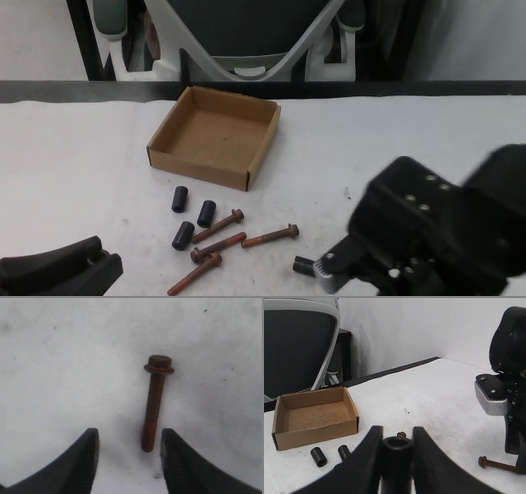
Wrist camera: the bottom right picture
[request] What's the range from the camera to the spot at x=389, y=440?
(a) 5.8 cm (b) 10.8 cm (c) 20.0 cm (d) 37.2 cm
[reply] b
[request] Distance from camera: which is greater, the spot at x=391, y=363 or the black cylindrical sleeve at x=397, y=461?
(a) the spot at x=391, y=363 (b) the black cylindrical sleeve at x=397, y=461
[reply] a
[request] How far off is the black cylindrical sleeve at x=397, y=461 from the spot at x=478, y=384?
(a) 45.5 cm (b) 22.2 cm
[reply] b
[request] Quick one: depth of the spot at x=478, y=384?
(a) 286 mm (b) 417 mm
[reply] a
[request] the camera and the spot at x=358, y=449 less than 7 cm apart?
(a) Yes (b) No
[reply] b
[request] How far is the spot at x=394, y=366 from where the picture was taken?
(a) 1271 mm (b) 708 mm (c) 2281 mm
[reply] a
